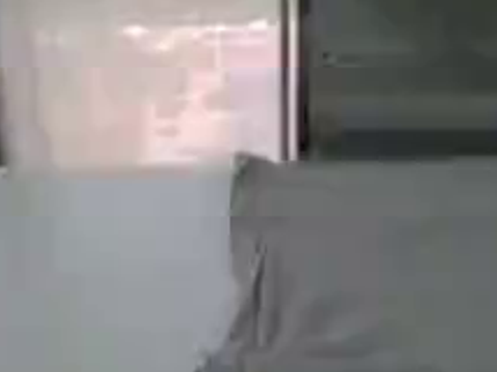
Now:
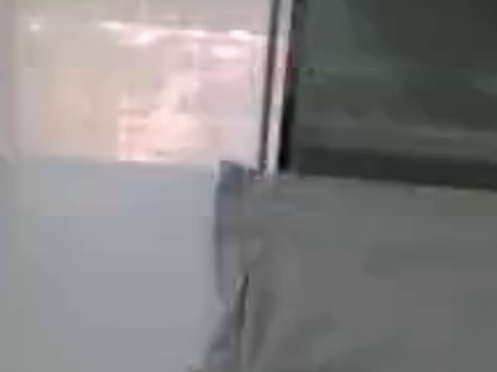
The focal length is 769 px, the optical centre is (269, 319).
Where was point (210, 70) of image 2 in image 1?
[232, 65]
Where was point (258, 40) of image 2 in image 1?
[274, 29]
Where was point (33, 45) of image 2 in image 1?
[55, 60]
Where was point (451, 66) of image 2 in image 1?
[467, 34]
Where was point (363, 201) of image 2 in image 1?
[377, 180]
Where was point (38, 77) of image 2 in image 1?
[60, 91]
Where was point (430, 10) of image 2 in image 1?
out of view
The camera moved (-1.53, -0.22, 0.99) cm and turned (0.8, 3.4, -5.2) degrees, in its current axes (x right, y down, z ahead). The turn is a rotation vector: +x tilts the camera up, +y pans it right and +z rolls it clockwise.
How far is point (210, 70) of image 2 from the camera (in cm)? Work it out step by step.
Same point in image 1: (232, 65)
Lens distortion: small
Corrected for the turn = (232, 65) rotated by (-0.8, -3.4, 5.2) degrees = (209, 72)
Disparity in y = 72 − 70 = 2 px, too small to triangulate
Depth by eye ≈ 168.6 cm
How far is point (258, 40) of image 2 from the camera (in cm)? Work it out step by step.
Same point in image 1: (274, 29)
Lens distortion: small
Corrected for the turn = (274, 29) rotated by (-0.8, -3.4, 5.2) degrees = (254, 41)
Disparity in x = 254 − 258 = -4 px, too small to triangulate
Depth by eye ≈ 165.1 cm
